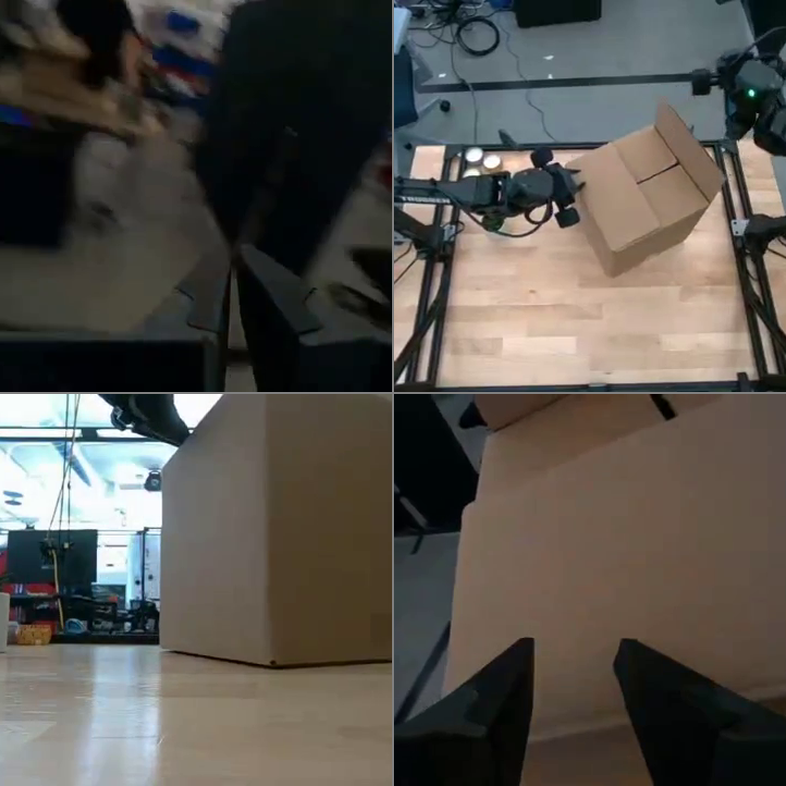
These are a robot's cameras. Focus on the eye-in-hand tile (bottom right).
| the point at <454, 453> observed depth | 66 in. |
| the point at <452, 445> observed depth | 64 in. |
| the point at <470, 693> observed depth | 3 in. |
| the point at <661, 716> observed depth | 3 in. |
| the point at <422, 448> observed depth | 66 in. |
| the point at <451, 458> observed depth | 67 in. |
